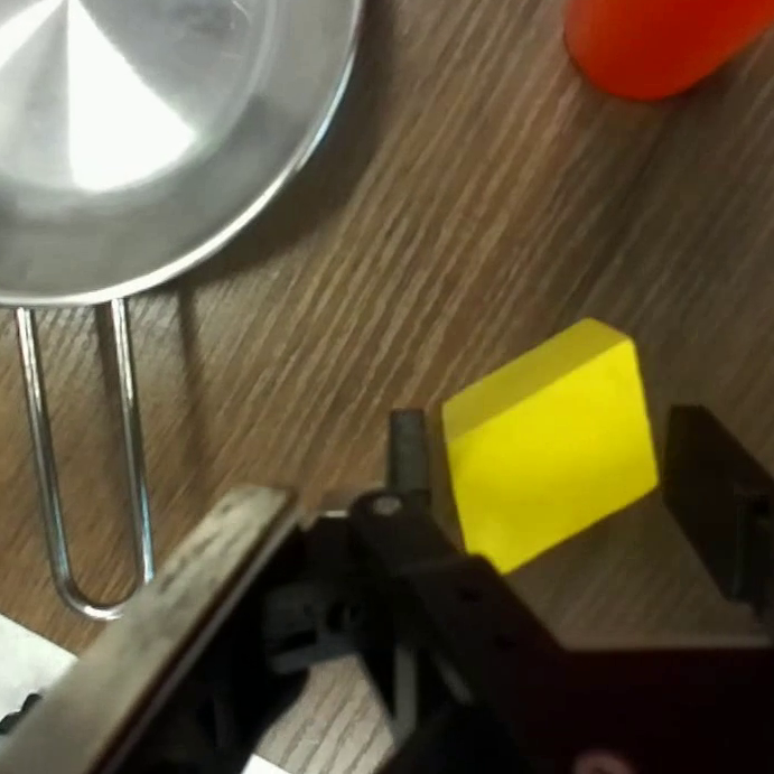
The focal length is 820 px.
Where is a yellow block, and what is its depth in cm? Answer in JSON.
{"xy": [548, 422], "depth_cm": 15.7}
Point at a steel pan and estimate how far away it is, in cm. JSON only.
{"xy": [30, 128], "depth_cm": 18.8}
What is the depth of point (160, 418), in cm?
19.9
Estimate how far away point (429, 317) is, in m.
0.20
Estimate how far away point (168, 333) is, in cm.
19.6
